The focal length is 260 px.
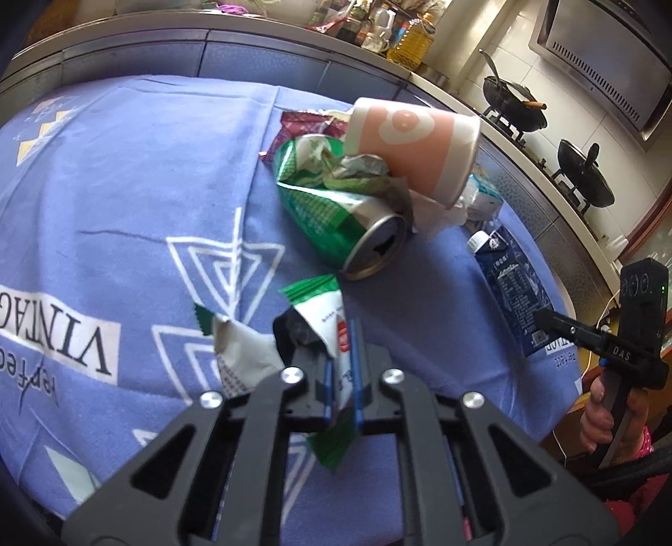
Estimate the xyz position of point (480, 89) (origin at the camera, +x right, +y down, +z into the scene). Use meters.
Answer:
(0.760, -0.957, 1.006)

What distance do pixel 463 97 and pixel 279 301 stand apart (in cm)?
152.1

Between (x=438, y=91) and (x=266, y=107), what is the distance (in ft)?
2.51

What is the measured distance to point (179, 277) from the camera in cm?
13.4

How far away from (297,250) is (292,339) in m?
0.08

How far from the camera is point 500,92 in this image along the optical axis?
662 millimetres

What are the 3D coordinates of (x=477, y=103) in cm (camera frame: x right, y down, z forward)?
(74.5, -88.0, 104.9)

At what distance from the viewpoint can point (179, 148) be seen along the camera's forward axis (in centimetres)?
19.1

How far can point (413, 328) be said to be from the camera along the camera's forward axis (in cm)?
18.5

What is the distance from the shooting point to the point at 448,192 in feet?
0.51

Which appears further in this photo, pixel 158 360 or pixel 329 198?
pixel 329 198

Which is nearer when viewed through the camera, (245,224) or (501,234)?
(245,224)

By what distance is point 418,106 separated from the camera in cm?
14.2

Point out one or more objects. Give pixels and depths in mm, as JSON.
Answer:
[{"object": "blue tablecloth", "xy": [125, 188], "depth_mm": 144}, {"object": "pink paper cup", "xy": [415, 144], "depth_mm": 143}, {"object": "green-and-white snack wrapper", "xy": [326, 308], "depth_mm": 116}, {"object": "crushed green can", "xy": [336, 223], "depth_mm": 148}, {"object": "maroon wrapper", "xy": [293, 125], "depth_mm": 171}]

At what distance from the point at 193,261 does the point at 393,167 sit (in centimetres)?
14.0

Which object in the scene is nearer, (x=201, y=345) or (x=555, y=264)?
(x=201, y=345)

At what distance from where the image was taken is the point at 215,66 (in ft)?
1.46

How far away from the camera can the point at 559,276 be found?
0.61m
